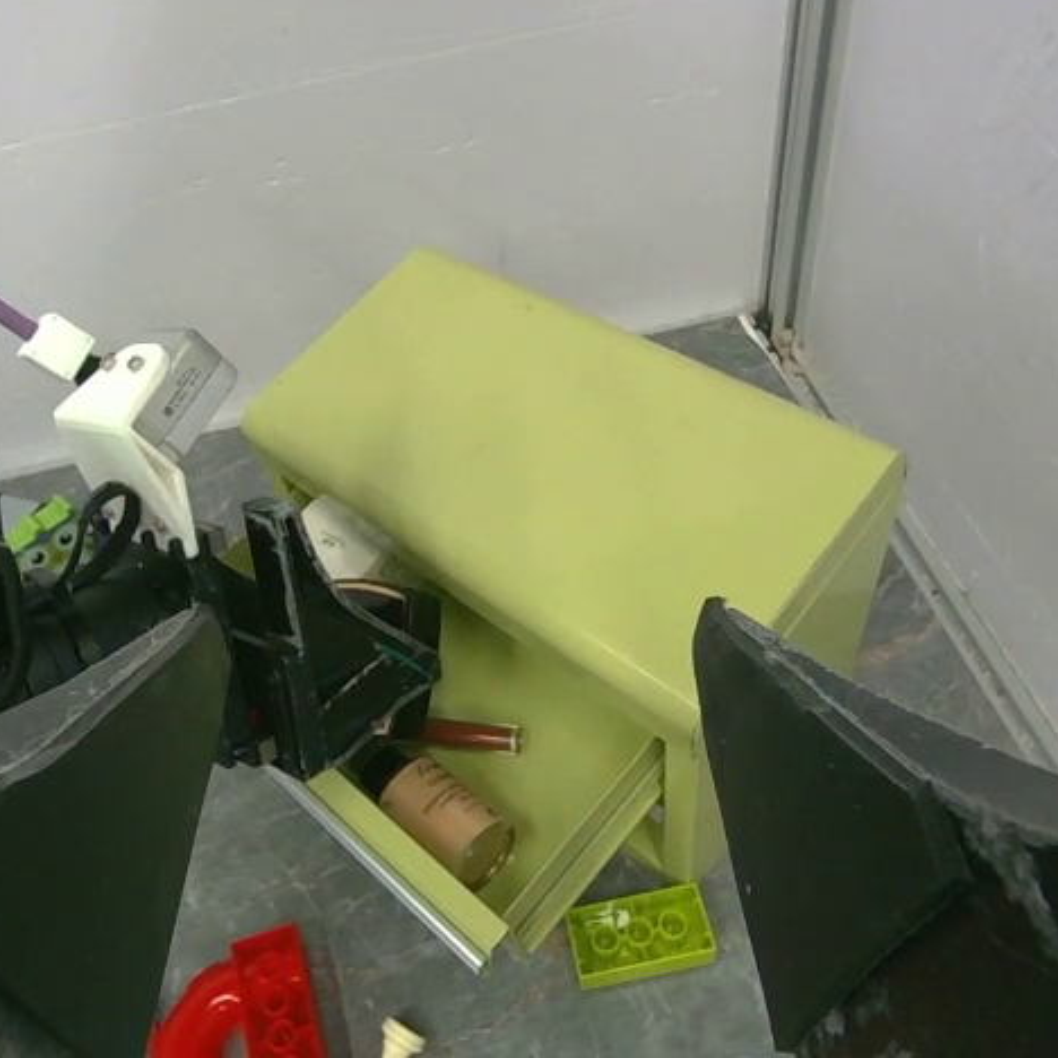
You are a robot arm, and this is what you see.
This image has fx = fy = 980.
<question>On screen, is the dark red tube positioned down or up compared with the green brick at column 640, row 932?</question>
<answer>Up</answer>
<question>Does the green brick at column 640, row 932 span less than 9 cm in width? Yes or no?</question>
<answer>Yes</answer>
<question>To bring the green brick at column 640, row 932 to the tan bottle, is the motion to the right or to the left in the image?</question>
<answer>Left</answer>
